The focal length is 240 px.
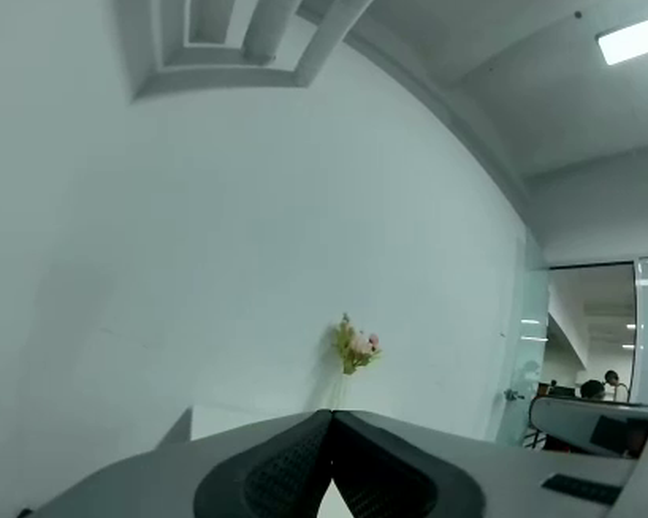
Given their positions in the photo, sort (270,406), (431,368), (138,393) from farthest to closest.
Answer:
(431,368) > (270,406) > (138,393)

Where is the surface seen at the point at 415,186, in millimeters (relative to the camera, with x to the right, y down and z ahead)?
(455, -374, 1150)

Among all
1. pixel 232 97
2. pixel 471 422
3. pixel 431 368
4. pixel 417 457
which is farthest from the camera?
pixel 471 422

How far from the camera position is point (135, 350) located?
0.534 metres

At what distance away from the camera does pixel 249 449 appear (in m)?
0.058

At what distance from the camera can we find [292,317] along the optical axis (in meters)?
0.762

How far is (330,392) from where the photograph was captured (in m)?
0.774

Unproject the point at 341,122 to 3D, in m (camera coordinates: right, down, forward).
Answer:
(0.072, -0.596, 0.991)

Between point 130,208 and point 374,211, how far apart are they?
0.866 meters

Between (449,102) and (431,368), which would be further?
(449,102)

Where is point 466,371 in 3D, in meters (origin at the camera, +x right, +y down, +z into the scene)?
(0.835, 0.636, 1.163)

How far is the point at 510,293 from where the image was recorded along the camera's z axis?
5.092 feet

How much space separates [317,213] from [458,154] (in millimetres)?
1202

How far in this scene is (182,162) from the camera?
2.234ft

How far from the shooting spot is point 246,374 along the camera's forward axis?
2.173 ft

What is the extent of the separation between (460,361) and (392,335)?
1.896 feet

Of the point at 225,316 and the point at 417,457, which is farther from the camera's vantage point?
the point at 225,316

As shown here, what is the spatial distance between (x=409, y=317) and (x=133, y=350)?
40.40 inches

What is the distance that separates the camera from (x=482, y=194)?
4.967 ft

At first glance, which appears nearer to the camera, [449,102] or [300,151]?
[300,151]

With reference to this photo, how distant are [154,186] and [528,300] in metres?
2.599

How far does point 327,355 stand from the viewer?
79.4 cm

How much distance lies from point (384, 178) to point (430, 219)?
33.0cm
